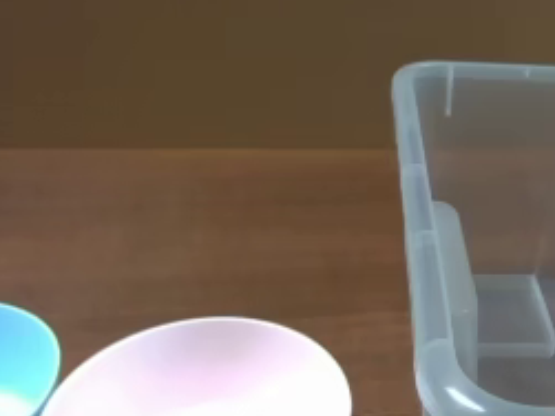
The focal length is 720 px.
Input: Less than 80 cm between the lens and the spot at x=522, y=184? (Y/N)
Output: Y
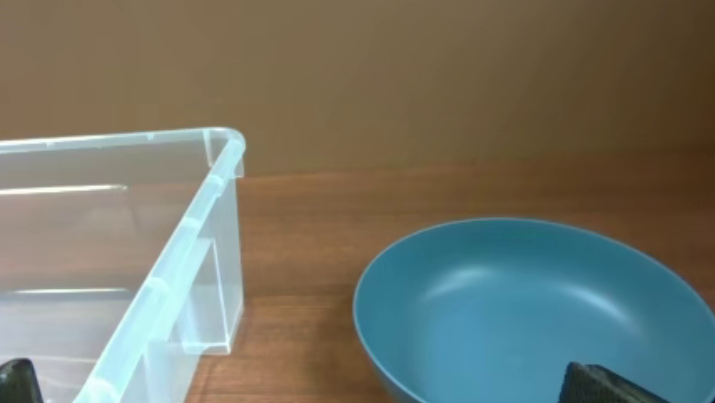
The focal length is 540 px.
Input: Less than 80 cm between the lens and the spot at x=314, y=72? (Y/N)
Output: Y
